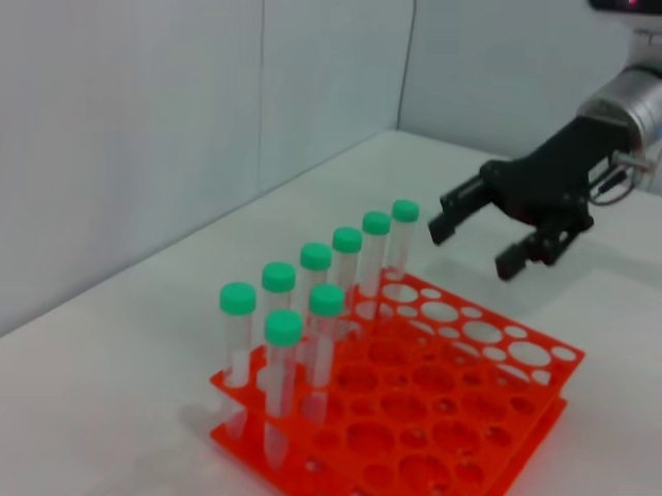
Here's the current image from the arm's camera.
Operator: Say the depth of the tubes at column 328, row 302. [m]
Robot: 0.364 m
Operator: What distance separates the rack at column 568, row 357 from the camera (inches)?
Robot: 18.5 in
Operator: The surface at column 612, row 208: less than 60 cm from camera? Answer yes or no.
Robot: no
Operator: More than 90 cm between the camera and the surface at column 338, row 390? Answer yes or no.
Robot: no
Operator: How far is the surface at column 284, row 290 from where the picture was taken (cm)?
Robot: 36.6 cm
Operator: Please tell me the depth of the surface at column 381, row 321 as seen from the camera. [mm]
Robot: 475 mm
